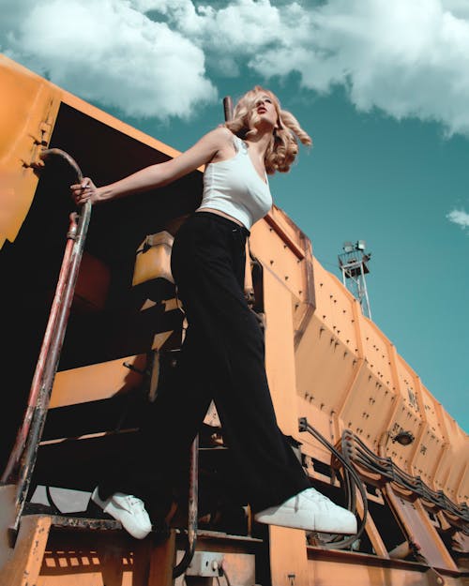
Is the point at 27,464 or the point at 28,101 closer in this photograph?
the point at 27,464

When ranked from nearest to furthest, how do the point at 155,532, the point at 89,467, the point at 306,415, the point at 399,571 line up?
the point at 155,532
the point at 89,467
the point at 399,571
the point at 306,415

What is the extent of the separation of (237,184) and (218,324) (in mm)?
512

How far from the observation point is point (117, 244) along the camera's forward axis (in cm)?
244

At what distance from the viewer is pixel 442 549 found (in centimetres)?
429

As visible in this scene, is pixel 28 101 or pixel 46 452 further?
pixel 46 452

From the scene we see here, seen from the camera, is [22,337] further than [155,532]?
Yes

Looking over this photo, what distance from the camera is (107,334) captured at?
2275 mm

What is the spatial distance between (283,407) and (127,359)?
32.7 inches

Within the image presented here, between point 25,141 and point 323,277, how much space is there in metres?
3.31

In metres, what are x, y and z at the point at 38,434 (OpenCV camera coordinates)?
(-0.44, 0.32, 1.06)

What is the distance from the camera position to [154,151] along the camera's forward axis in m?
1.97

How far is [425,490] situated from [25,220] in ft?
16.4

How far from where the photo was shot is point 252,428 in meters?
1.22

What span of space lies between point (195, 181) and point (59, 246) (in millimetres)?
756

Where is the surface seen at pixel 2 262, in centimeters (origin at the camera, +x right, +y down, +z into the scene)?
(-114, -15, 230)

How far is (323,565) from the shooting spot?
2.37 metres

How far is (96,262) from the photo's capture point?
7.66 feet

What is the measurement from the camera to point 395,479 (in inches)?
177

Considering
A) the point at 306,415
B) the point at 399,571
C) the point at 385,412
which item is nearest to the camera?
the point at 399,571

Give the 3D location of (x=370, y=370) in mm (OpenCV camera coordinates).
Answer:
(1448, 832, 5016)

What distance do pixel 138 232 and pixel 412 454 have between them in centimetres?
531

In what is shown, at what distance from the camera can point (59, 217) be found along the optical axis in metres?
2.25
